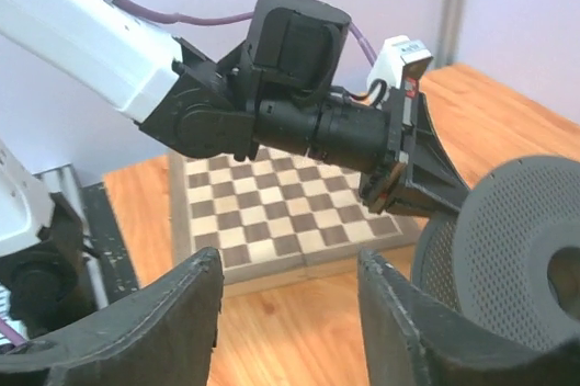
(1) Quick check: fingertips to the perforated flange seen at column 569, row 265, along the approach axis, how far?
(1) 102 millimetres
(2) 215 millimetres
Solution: 1
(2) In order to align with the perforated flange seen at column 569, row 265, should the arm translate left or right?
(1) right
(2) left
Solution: 1
